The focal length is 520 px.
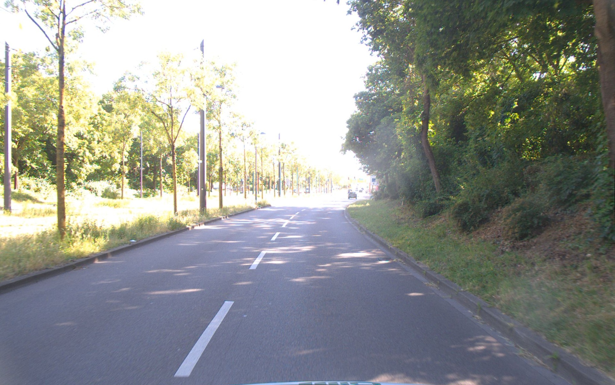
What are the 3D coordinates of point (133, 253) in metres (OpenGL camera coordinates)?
(-4.21, -1.44, -12.11)

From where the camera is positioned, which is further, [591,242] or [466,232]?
[466,232]

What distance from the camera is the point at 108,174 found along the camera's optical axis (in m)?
65.9

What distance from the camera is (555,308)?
5.82 meters

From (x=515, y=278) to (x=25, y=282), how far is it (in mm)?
7405

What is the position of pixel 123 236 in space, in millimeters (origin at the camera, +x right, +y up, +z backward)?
(-5185, -1240, -14211)

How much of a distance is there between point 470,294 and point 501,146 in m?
11.3

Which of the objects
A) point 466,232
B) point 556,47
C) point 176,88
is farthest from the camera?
point 176,88

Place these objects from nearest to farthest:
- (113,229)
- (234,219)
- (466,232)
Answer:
(466,232), (113,229), (234,219)

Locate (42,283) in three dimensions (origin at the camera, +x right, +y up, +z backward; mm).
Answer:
(-4328, -1439, -8279)

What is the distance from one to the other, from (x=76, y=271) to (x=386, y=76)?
13070mm

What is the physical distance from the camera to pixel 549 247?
9022 mm

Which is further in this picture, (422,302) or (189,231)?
(189,231)

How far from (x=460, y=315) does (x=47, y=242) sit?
25.0ft

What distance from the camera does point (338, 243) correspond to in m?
15.5

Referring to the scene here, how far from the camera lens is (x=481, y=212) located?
13.2 meters

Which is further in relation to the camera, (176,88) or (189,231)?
(176,88)

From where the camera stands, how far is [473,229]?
13099 millimetres

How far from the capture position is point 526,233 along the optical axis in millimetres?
10051

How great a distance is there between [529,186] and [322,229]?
29.7 feet

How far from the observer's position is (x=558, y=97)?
645 inches

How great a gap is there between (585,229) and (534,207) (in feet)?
4.35

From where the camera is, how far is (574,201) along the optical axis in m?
10.2
